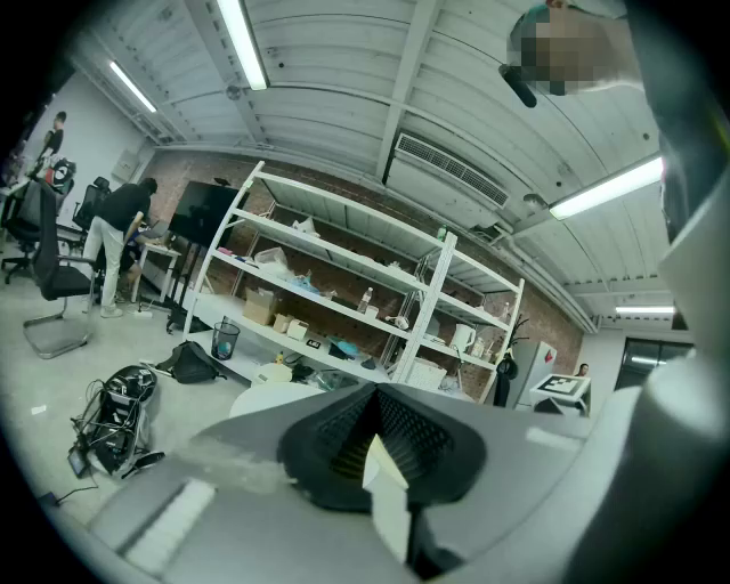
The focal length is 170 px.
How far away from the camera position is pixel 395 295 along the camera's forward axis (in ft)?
6.366

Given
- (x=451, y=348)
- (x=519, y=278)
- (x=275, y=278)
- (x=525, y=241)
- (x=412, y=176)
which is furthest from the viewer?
(x=519, y=278)

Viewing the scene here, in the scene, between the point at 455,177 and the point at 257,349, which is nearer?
the point at 455,177

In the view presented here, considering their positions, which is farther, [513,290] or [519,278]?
[519,278]

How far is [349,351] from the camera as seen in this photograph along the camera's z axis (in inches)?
53.03

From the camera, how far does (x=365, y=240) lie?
1.922 m

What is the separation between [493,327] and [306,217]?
278.4cm

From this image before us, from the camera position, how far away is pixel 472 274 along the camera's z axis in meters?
1.586

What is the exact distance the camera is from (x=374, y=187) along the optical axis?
1.893m

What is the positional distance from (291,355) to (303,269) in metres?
0.949

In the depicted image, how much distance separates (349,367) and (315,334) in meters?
0.616

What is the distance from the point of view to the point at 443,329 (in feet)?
6.567

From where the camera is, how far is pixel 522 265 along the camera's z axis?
6.118 feet

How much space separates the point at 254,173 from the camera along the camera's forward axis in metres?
1.235

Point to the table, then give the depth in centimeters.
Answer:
(274, 395), 51.9 centimeters

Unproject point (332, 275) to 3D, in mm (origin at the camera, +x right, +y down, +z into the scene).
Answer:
(-400, -223, 1889)

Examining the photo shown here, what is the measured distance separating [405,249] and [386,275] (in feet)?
1.813

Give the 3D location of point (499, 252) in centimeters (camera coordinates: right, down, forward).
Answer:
(171.5, -56.3, 190.7)
